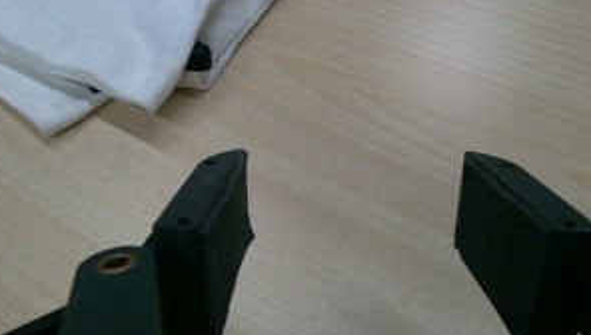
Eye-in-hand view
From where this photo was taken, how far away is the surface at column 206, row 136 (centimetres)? 18.8 cm
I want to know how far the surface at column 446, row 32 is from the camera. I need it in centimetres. 22.8 cm
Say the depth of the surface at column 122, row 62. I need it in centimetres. 19.2 cm
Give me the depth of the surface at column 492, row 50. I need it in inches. 8.6 in
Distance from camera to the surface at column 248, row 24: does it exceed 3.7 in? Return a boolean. true
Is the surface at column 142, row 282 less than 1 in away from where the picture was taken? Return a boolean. false
